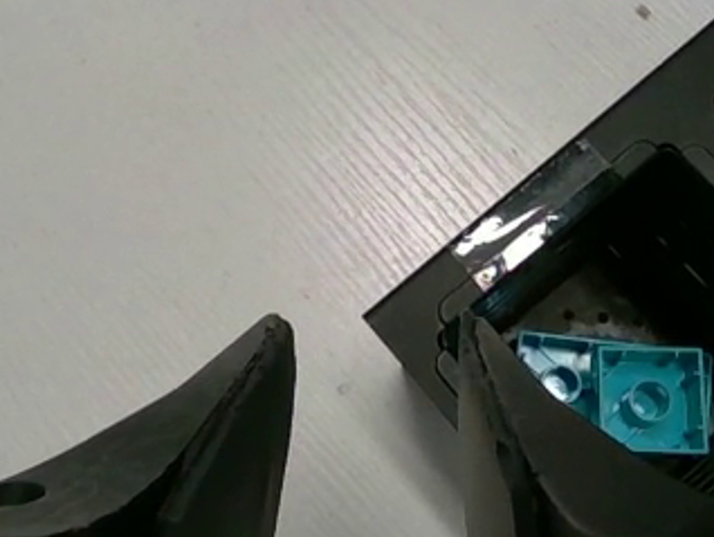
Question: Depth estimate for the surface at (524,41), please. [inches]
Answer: 14.1 inches

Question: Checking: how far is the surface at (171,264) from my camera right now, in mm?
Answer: 359 millimeters

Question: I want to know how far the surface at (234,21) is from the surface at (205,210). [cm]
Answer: 8.4 centimeters

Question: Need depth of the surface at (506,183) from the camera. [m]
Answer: 0.348 meters

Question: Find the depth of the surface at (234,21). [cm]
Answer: 37.7 centimeters

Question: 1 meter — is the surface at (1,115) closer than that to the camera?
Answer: yes

